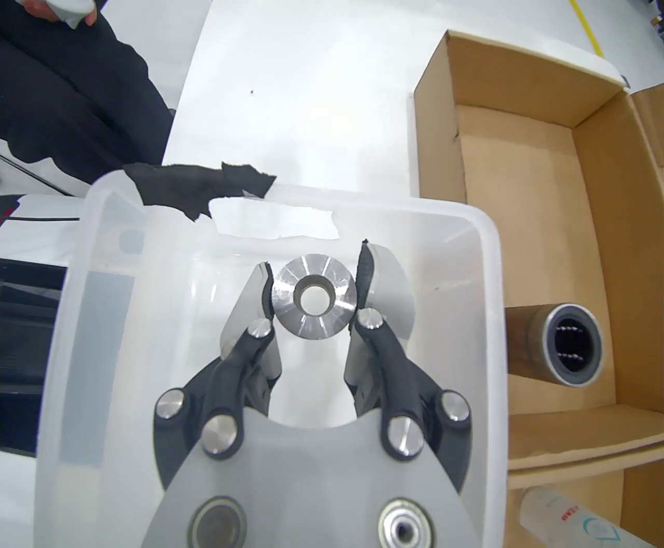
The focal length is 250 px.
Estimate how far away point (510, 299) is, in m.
0.216
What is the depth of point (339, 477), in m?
0.051
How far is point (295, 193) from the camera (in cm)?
11.9
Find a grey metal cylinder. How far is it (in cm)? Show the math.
Pixel: (554, 343)
Endpoints: (552, 304), (556, 383)
Size in the image = √((556 - 552)² + (383 - 304)²) = 79 px
Real size ≈ 4.7 cm
Depth = focal length × real size / size in the image = 250 × 4.7 / 79 = 14.9 cm
